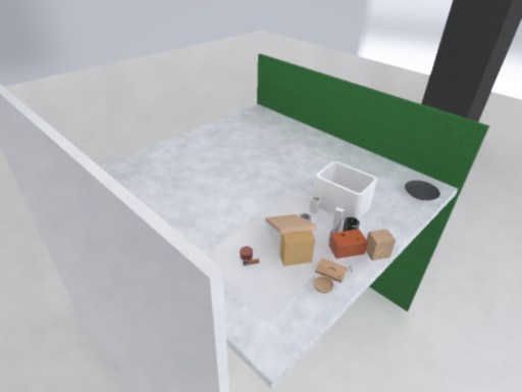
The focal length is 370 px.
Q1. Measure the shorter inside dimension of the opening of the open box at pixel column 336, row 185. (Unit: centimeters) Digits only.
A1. 12.1

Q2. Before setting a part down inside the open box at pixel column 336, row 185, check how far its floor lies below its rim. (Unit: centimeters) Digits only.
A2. 11.5

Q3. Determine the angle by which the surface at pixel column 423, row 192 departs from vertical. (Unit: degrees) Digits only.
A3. 90

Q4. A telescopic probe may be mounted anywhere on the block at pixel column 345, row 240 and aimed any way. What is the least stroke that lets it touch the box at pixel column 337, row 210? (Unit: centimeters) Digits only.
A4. 7.2

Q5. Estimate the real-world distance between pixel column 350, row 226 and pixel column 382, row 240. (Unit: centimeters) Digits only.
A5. 12.4

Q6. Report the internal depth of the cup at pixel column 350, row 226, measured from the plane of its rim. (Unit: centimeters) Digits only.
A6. 3.8

